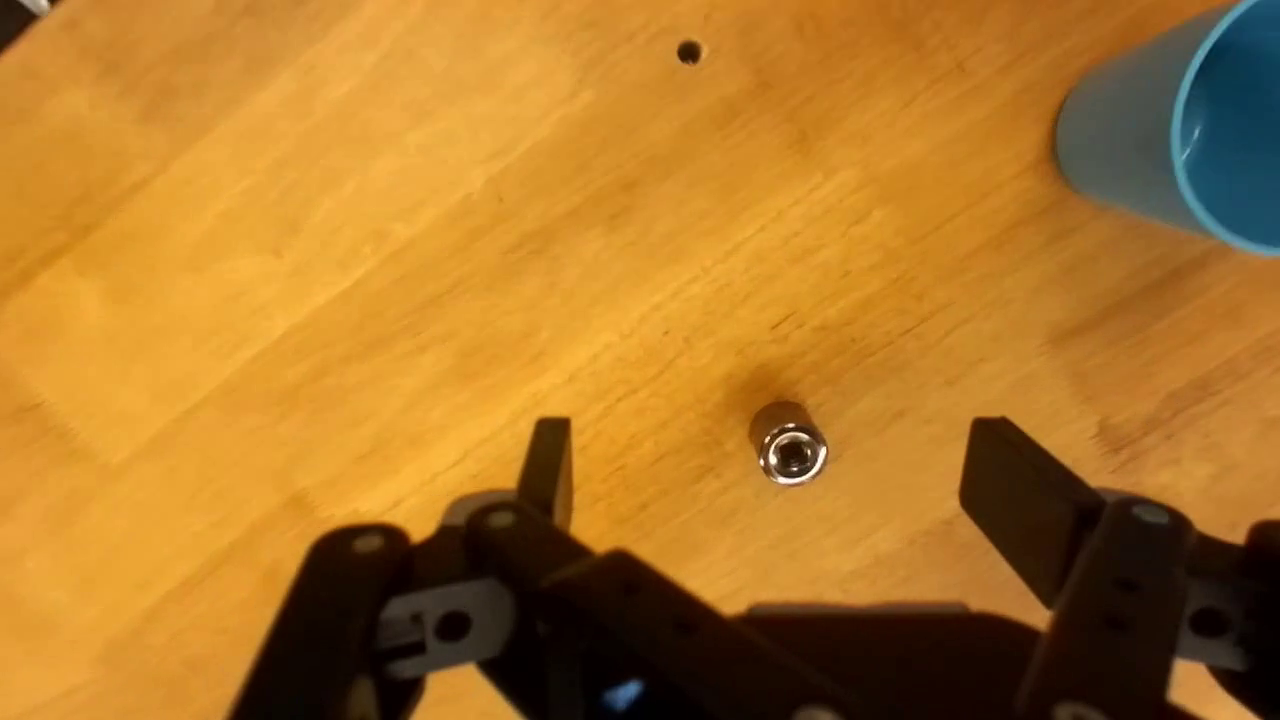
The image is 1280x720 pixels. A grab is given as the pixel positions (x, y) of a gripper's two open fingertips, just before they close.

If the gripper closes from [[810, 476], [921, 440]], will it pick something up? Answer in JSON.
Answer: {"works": false, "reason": "finger_hits_object"}

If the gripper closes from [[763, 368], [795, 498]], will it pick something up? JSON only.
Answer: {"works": true}

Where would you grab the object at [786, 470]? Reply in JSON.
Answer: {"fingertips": [[731, 458], [837, 410]]}

